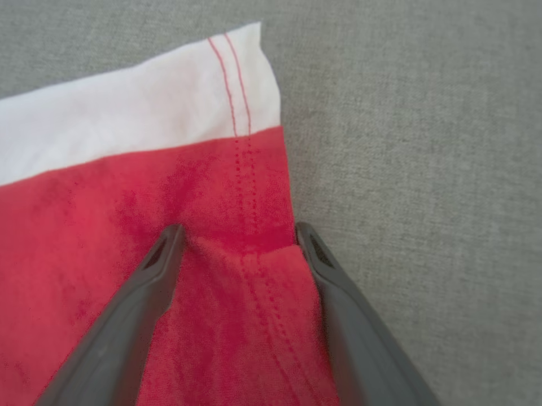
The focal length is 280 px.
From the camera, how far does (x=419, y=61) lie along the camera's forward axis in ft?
0.333

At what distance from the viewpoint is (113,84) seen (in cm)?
10.5

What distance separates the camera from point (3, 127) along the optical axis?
10.1 cm

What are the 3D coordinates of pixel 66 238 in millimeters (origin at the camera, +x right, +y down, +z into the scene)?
(-75, 13, 94)

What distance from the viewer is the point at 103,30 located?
109mm

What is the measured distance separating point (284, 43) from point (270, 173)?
4.9 centimetres

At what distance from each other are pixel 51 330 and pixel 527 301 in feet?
0.517

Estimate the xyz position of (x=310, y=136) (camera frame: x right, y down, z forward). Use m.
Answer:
(0.013, -0.023, 0.097)

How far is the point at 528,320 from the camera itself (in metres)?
0.086

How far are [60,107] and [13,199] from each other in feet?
0.132

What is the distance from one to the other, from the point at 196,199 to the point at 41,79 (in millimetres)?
83

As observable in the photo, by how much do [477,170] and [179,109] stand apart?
0.342ft

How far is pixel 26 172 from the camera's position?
9.9cm

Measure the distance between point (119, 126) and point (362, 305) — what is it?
4.07 inches

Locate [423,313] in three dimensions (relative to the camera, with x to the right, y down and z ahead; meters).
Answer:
(0.048, 0.035, 0.087)

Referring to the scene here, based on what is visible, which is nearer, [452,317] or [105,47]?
[452,317]

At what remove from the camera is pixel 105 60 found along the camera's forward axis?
10.6 centimetres

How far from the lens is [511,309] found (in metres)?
0.086

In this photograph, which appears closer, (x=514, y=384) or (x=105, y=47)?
(x=514, y=384)

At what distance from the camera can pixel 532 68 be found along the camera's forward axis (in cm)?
10.0
